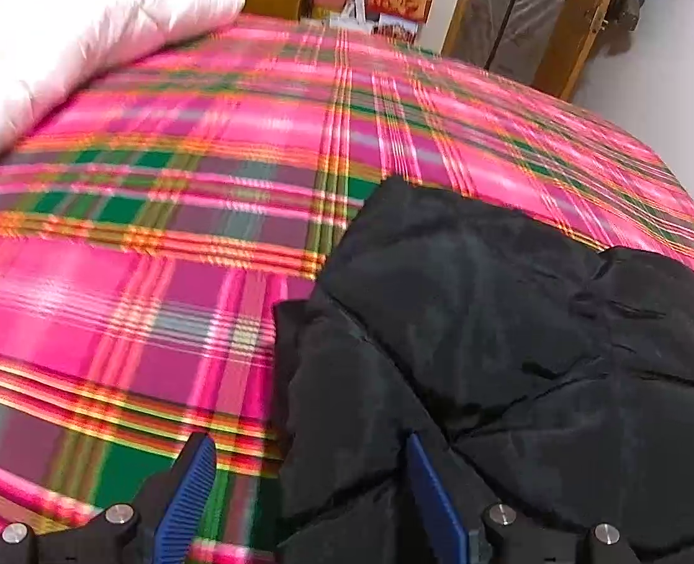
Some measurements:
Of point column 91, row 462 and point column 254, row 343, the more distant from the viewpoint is point column 254, row 343.
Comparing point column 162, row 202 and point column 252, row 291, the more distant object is point column 162, row 202.
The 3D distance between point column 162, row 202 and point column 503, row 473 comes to 288 mm.
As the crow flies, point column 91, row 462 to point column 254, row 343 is 113 mm.
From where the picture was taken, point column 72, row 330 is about 182 mm away.
